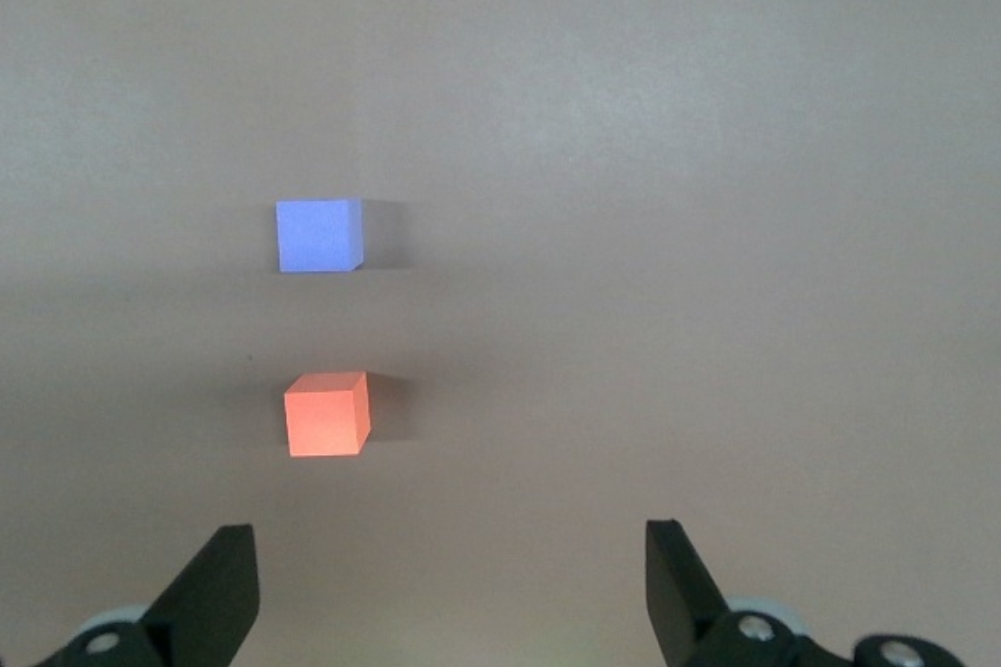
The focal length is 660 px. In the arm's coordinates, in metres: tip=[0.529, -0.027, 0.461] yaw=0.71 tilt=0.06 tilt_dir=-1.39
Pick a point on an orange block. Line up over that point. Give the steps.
Orange block: at (326, 401)
Going straight down, the gripper lands at: (493, 273)
Error right in the image ≈ -0.147 m
Error up in the image ≈ -0.104 m
Image right, in the arm's axes = (cos(yaw), sin(yaw)) = (cos(0.71), sin(0.71)) = (0.758, 0.652)
Image up, in the arm's axes = (-sin(yaw), cos(yaw)) = (-0.652, 0.758)
Move = error right · image right + error up · image up = -0.147 · (0.758, 0.652) + (-0.104) · (-0.652, 0.758) = (-0.044, -0.175) m
New position = tip + move = (0.529, -0.027) + (-0.044, -0.175) = (0.485, -0.202) m
Distance to move = √((-0.044)² + (-0.175)²) = 0.180 m
Already lined up (within 0.02 m)? 0.180 ≥ 0.02, so no
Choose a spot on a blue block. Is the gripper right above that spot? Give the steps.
Blue block: at (318, 229)
Going straight down, the gripper lands at: (493, 273)
Error right in the image ≈ -0.146 m
Error up in the image ≈ 0.048 m
Image right, in the arm's axes = (cos(yaw), sin(yaw)) = (cos(0.71), sin(0.71)) = (0.758, 0.652)
Image up, in the arm's axes = (-sin(yaw), cos(yaw)) = (-0.652, 0.758)
Move = error right · image right + error up · image up = -0.146 · (0.758, 0.652) + 0.048 · (-0.652, 0.758) = (-0.142, -0.059) m
New position = tip + move = (0.529, -0.027) + (-0.142, -0.059) = (0.387, -0.086) m
Distance to move = √((-0.142)² + (-0.059)²) = 0.154 m
Lined up (within 0.02 m)? 0.154 ≥ 0.02, so no
